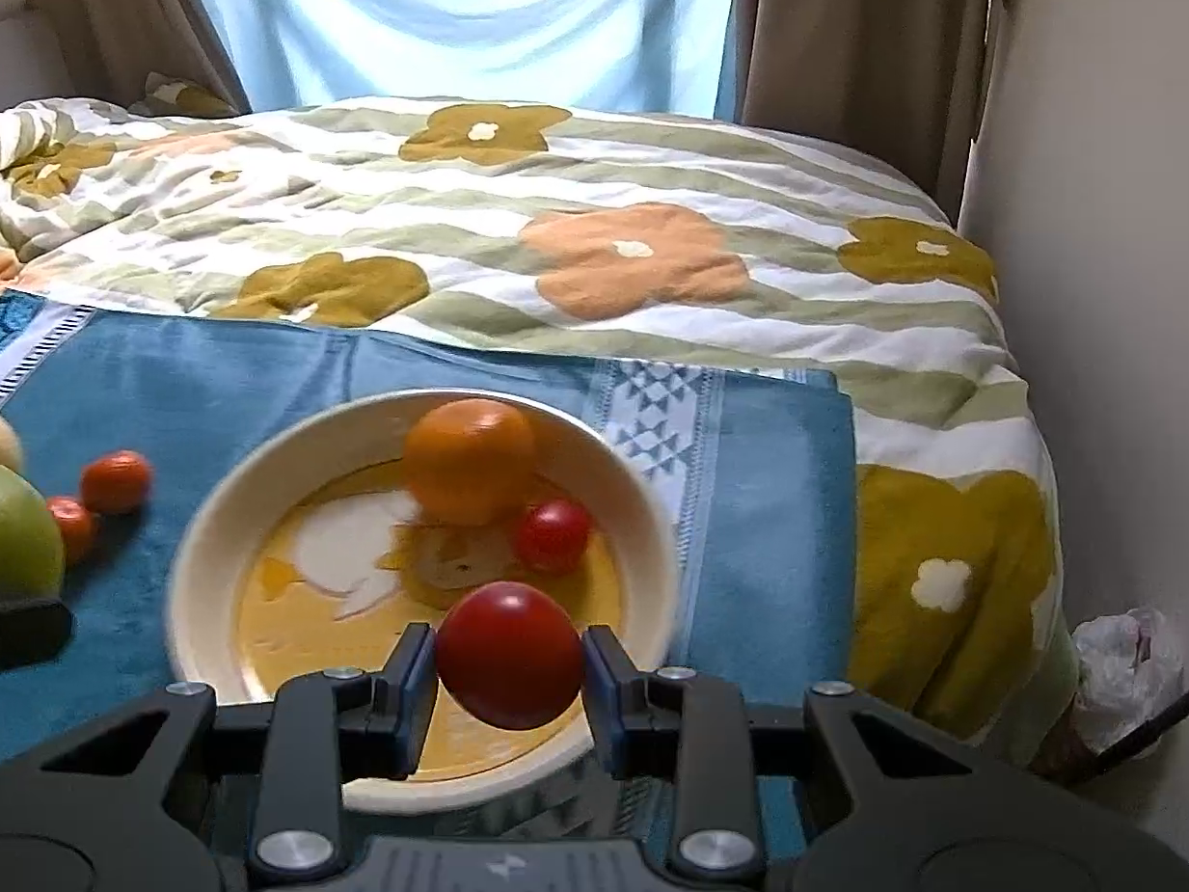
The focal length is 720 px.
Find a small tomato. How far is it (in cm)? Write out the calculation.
Position in the image: (551, 535)
Edge pixels: (540, 571), (564, 499)
Span in pixels = sqrt((564 - 540)**2 + (571 - 499)**2) = 76 px
Real span ~ 3.1 cm
Distance = focal length * real span / span in pixels = 720 * 3.1 / 76 = 29.4 cm
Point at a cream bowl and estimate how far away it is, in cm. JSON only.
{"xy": [204, 554], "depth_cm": 28.7}
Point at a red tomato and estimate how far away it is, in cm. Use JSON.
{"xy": [507, 653], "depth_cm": 13.3}
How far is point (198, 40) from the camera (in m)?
1.46
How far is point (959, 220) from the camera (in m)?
1.15
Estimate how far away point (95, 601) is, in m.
0.30
